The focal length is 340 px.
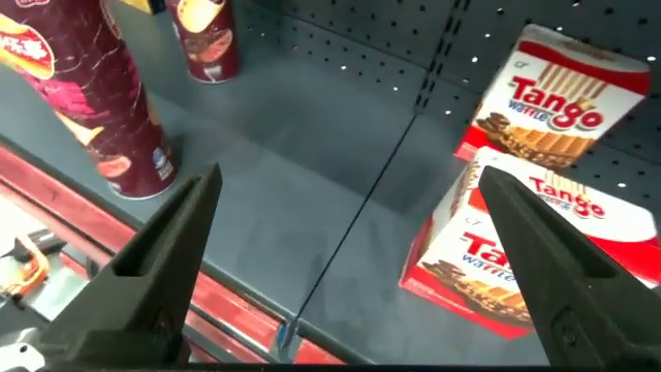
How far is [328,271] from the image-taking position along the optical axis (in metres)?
0.30

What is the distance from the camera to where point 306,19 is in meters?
0.41

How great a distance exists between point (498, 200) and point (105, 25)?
0.810 ft

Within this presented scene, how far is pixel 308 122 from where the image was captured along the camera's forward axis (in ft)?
1.31

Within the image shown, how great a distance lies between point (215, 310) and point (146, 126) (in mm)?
166

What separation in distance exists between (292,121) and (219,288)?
204 millimetres

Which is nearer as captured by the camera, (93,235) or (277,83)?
(93,235)

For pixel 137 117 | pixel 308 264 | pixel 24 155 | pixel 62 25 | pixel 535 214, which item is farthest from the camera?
pixel 24 155

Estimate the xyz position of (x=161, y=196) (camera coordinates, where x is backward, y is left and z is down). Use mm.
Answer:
(-326, 162, 8)

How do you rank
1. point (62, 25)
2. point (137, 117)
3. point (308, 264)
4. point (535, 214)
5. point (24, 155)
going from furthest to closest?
point (24, 155), point (308, 264), point (137, 117), point (62, 25), point (535, 214)

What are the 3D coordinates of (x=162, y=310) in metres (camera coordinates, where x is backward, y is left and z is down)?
(-0.078, 0.038, 0.028)

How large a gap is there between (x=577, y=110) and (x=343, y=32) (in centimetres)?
25.6

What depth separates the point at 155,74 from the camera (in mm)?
424

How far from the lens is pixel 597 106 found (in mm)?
275

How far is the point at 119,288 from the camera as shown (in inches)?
2.81

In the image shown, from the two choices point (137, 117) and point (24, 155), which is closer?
point (137, 117)

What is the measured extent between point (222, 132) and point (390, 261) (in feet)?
0.75

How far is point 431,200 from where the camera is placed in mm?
351

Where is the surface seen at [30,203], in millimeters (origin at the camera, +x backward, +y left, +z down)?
(-344, 305, 14)

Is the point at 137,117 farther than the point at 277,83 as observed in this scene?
No

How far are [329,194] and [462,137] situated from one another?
18.2 cm

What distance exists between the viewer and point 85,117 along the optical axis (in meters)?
0.23

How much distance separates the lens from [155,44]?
46.1 centimetres
